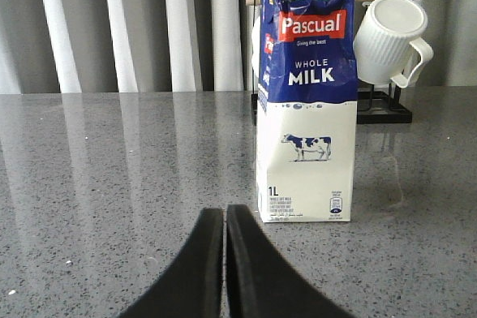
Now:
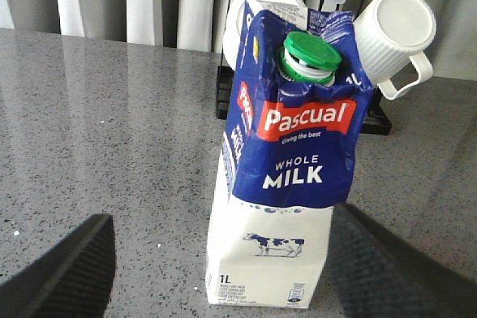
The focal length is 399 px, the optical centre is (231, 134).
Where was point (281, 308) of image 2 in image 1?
[325, 222]
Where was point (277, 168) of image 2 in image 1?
[297, 66]
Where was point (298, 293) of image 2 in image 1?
[338, 202]
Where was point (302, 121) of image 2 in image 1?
[309, 29]
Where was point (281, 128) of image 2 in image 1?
[294, 31]
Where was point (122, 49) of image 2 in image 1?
[170, 95]
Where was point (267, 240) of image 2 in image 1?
[300, 141]
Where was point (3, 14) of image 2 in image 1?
[73, 82]
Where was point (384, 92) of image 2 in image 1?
[399, 84]
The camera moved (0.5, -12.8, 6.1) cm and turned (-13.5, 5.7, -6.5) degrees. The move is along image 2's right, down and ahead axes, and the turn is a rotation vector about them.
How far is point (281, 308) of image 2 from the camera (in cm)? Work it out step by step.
Match in image 1: (325, 222)
Lens distortion: small
With the camera's turn undone = (325, 222) rotated by (13.5, -5.7, 6.5) degrees = (277, 133)
Disparity in y = 133 - 308 = -175 px
Pixels from centre = 133 - 134 = -1 px
Depth = (focal length × move down - pixels from centre × move ahead) / disparity = (399 × (-12.8) - (-1) × 6.1) / (-175) = (-5107.2 - (-6.1)) / (-175) = -5101.1 / (-175) = 29.1 cm
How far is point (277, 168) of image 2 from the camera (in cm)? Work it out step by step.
Match in image 1: (297, 66)
Lens distortion: small
With the camera's turn undone = (297, 66) rotated by (13.5, -5.7, 6.5) degrees = (273, -29)
Disparity in y = -29 - 168 = -197 px
Pixels from centre = -29 - 134 = -163 px
Depth = (focal length × move down - pixels from centre × move ahead) / disparity = (399 × (-12.8) - (-163) × 6.1) / (-197) = (-5107.2 - (-994.3)) / (-197) = -4112.9 / (-197) = 20.9 cm
